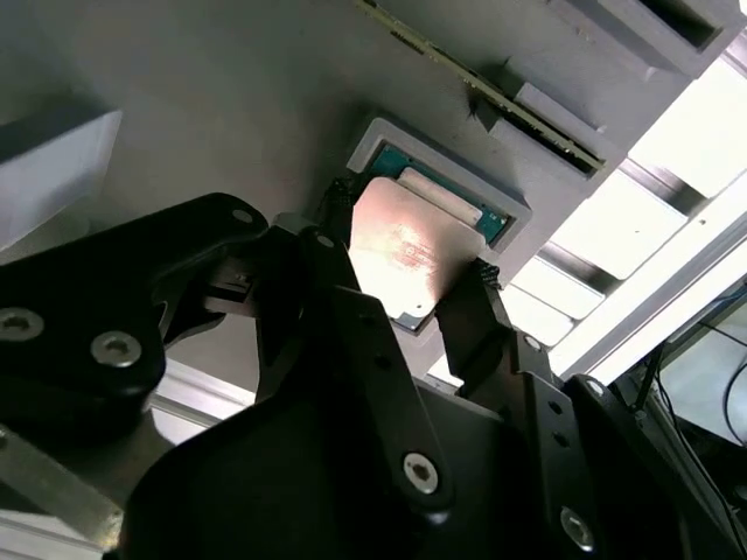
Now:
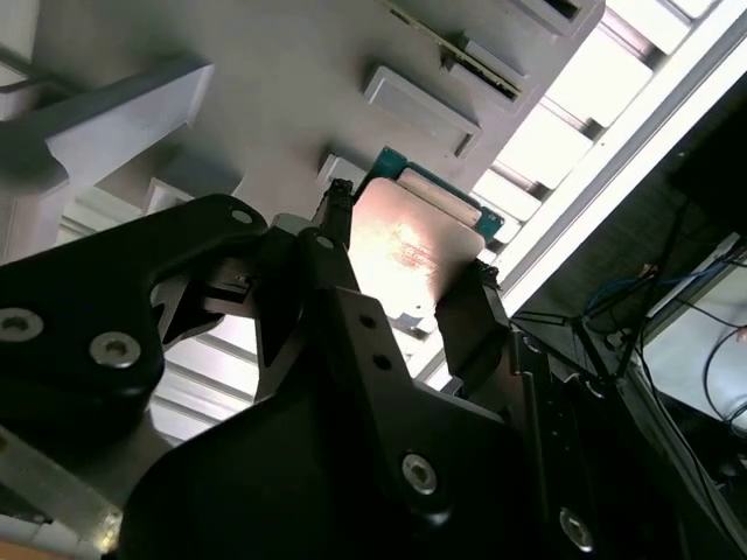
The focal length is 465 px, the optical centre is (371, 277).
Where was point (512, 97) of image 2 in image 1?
[589, 171]
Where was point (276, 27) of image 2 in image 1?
[209, 55]
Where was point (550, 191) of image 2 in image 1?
[617, 283]
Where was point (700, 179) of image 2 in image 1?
hidden
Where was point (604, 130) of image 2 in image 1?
[705, 201]
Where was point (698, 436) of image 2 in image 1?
[713, 460]
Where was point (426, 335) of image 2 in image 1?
hidden
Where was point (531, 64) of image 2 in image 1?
[608, 110]
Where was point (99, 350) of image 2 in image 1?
on the gripper
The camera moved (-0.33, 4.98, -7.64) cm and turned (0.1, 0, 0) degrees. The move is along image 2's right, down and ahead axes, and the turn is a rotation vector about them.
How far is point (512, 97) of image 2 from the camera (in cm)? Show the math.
Match in image 1: (589, 171)
Lens distortion: small
Corrected for the turn = (589, 171) rotated by (-0.1, 0, 0) degrees = (589, 172)
Shift in x = 589 - 512 = 77 px
Pixels from centre = 589 - 371 = 218 px
Depth = (focal length * move right - pixels from centre * move ahead) / shift = (465 * (-0.33) - 218 * (-7.64)) / 77 = (-153.45 - (-1665.52)) / 77 = 1512.07 / 77 = 19.6 cm
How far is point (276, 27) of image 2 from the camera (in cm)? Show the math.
Match in image 1: (209, 55)
Lens distortion: small
Corrected for the turn = (209, 55) rotated by (-0.1, 0, 0) degrees = (209, 56)
Shift in x = 209 - 276 = -67 px
Pixels from centre = 209 - 371 = -162 px
Depth = (focal length * move right - pixels from centre * move ahead) / shift = (465 * (-0.33) - (-162) * (-7.64)) / (-67) = (-153.45 - 1237.68) / (-67) = -1391.13 / (-67) = 20.8 cm
